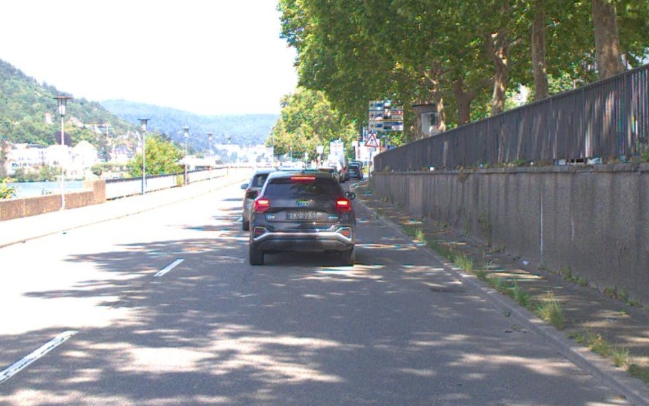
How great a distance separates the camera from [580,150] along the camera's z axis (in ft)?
49.5

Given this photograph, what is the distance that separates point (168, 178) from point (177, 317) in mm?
66711

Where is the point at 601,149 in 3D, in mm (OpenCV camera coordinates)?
(3467, -643, 13947)

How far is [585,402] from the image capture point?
7.59 meters

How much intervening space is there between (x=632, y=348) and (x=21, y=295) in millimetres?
8663

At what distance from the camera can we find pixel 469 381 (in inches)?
328

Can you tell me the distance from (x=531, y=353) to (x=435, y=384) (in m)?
1.86

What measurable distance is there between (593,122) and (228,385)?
7804 mm

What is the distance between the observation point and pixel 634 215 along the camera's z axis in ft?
39.0

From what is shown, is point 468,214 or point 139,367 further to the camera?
point 468,214

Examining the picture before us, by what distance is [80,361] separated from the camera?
9.15 metres

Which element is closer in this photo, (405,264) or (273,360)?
(273,360)

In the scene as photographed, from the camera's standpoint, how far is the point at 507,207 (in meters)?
19.8

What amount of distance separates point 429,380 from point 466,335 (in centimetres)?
250

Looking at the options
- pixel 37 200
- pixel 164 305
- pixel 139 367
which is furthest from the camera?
pixel 37 200

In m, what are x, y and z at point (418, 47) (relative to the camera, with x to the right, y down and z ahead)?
(3.85, -6.03, 45.24)

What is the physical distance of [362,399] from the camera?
7660mm

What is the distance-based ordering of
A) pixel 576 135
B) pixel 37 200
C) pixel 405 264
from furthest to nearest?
pixel 37 200
pixel 405 264
pixel 576 135

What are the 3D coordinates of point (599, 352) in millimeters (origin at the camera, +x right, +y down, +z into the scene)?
(2198, 1136, 8931)

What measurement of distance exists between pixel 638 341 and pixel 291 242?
9101mm

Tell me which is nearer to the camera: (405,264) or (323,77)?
(405,264)

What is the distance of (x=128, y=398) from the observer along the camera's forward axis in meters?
7.73

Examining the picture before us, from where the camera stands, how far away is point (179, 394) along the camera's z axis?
789 cm
